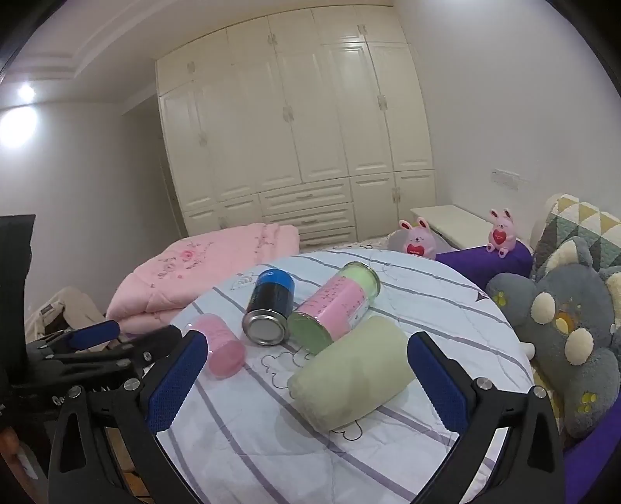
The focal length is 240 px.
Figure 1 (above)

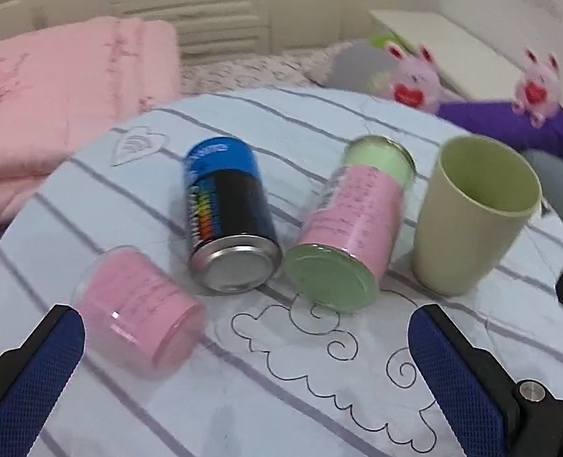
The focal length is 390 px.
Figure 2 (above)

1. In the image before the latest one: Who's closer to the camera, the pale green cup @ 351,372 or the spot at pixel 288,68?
The pale green cup @ 351,372
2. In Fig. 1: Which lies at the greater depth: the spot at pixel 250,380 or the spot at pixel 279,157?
The spot at pixel 279,157
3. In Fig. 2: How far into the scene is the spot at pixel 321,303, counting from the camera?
Roughly 10.7in
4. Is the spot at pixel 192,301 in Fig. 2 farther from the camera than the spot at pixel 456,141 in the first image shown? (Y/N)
N
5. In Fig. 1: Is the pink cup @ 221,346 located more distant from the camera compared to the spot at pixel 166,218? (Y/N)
N
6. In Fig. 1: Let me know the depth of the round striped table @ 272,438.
Roughly 7.0in
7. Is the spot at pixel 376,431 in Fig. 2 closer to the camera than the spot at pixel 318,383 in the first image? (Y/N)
N
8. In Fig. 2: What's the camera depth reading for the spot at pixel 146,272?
Roughly 9.0in
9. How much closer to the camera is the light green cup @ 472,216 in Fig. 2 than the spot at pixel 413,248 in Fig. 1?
17.3in
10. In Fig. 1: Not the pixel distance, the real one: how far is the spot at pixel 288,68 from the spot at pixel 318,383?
Roughly 85.4in
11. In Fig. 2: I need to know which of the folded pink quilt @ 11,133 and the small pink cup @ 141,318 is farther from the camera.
The folded pink quilt
